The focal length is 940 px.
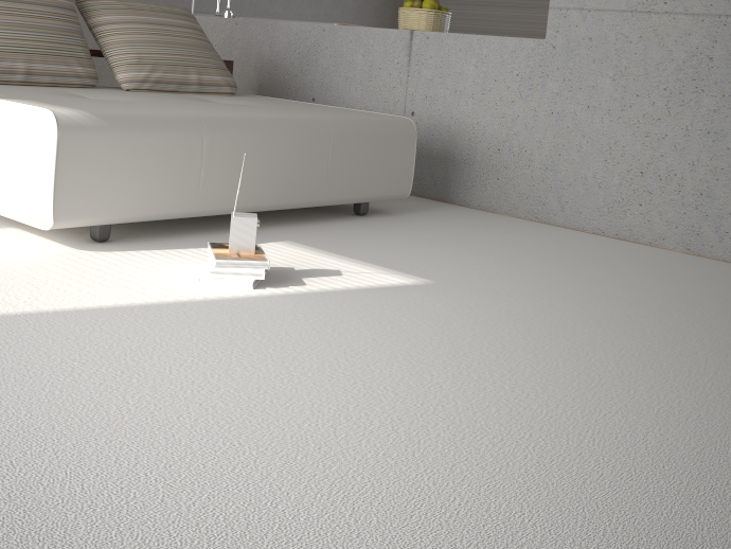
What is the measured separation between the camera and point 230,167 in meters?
3.99

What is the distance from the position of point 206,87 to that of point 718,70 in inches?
108

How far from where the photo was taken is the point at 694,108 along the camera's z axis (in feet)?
15.0

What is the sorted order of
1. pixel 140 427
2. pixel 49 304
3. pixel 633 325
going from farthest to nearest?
1. pixel 633 325
2. pixel 49 304
3. pixel 140 427

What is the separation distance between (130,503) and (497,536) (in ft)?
2.12

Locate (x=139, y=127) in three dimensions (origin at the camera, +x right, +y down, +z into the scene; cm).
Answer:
(-88, -57, 360)

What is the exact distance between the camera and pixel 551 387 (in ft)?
8.29

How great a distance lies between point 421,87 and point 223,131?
2.03 m

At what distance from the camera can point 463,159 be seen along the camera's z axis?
5.50 meters

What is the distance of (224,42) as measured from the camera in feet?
22.2

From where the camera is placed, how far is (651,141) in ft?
15.5

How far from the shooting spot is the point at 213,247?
3351 millimetres

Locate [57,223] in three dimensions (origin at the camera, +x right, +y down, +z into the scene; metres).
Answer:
(-1.12, -0.19, 3.44)

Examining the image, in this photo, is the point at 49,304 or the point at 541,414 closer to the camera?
the point at 541,414

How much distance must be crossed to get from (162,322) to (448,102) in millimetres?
3180

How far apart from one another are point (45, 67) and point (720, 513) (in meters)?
3.83

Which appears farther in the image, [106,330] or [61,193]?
[61,193]

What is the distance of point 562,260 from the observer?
4.22 metres

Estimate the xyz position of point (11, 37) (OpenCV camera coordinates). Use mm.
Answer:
(-1723, -1145, 4466)

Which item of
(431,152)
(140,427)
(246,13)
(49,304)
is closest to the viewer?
(140,427)

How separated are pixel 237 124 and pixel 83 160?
77cm

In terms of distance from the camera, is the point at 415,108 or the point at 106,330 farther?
the point at 415,108

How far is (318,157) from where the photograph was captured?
4386mm
